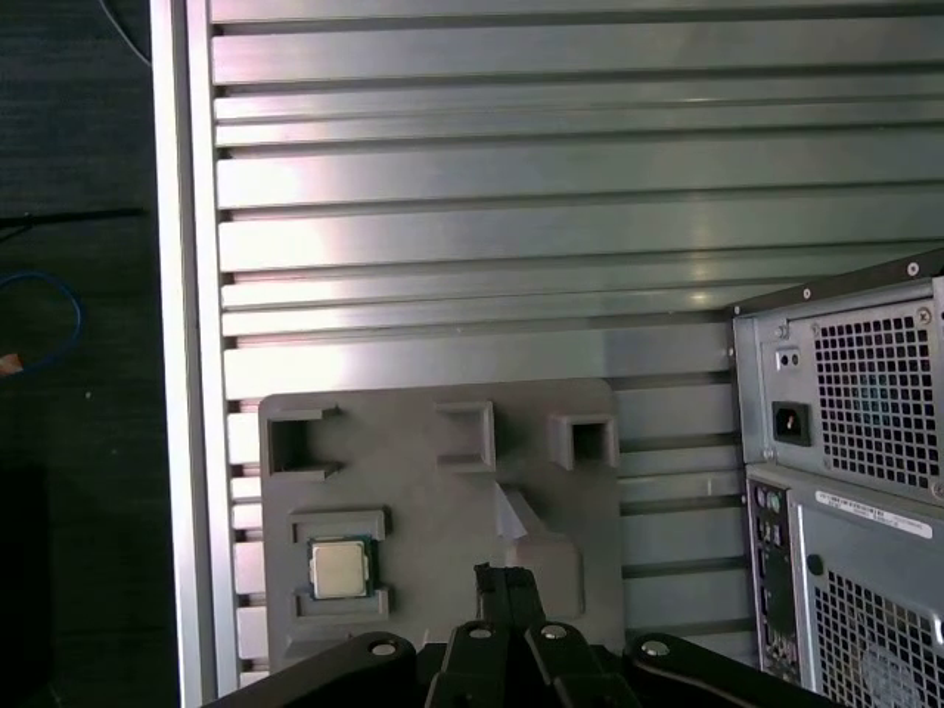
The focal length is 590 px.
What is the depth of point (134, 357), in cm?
118.7
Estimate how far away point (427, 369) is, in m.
0.37
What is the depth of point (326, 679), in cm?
9.3
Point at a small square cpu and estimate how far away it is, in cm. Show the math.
Pixel: (339, 561)
Edge pixels: (309, 569), (370, 567)
Size in the image = sqrt((370 - 309)**2 + (569 - 567)**2) = 61 px
Real size ~ 3.6 cm
Distance from the camera = focal length * real size / size in the image = 590 * 3.6 / 61 = 34.8 cm
